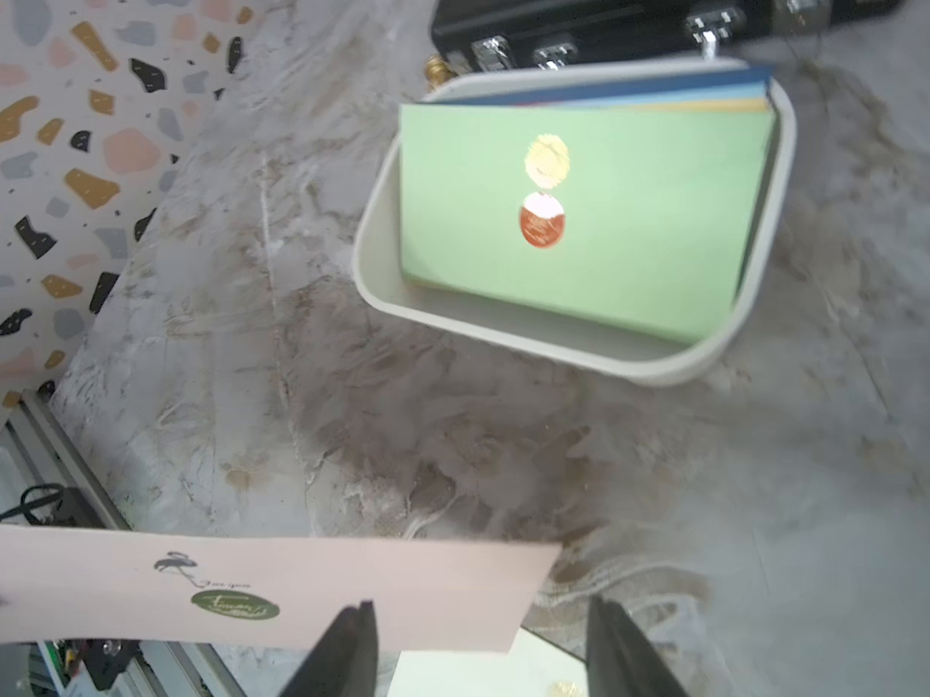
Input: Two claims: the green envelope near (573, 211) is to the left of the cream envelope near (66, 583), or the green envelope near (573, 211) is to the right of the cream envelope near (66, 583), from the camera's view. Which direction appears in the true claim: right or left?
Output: Right
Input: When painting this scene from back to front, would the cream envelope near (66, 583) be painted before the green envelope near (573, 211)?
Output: No
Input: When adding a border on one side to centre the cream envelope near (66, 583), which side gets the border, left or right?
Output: Left
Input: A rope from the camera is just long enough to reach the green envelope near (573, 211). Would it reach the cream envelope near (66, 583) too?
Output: Yes
